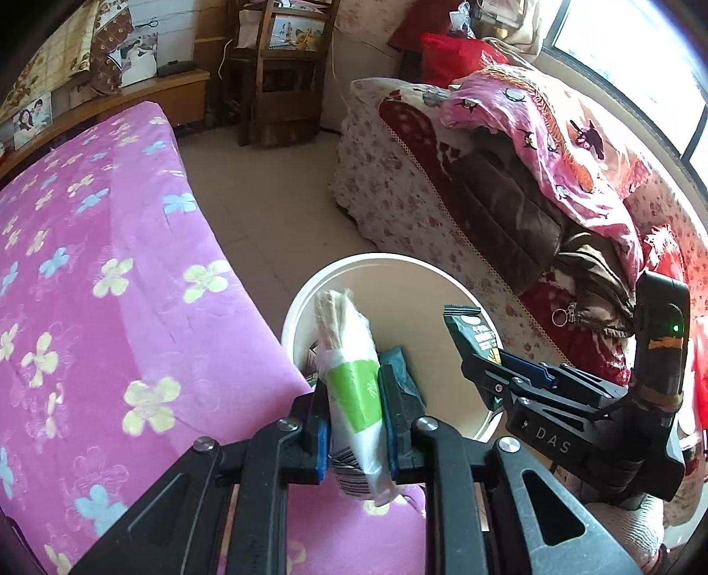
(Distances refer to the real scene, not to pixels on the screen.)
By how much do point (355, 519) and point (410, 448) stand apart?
80 mm

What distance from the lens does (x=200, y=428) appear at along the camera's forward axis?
0.116 metres

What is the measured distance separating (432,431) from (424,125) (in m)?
0.611

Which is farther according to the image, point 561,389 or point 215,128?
point 215,128

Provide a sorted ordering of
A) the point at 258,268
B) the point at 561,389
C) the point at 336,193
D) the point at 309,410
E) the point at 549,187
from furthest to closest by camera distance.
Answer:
the point at 336,193 > the point at 258,268 > the point at 549,187 > the point at 561,389 > the point at 309,410

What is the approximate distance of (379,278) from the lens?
1.169ft

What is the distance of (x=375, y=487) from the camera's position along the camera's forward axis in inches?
2.96

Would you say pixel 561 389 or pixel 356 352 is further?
pixel 561 389

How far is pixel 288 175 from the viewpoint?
3.327 ft

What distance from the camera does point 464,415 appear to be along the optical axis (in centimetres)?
31.9

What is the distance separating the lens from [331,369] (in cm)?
9.3

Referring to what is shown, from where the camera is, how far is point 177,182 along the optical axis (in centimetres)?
21.8

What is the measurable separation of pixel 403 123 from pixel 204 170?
2.875 feet

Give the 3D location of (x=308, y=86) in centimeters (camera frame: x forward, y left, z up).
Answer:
(104.1, 22.6, 110.4)

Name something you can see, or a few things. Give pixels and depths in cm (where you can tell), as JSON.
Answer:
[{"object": "tissue packet", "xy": [354, 389], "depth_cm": 8.9}, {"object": "pink blanket", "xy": [553, 132], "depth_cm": 37.6}, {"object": "purple flowered cover", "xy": [110, 287]}]

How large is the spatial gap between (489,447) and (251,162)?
4.163 ft

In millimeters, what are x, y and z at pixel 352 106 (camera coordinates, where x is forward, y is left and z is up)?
(632, 3, 569)

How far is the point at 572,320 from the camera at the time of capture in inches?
15.27
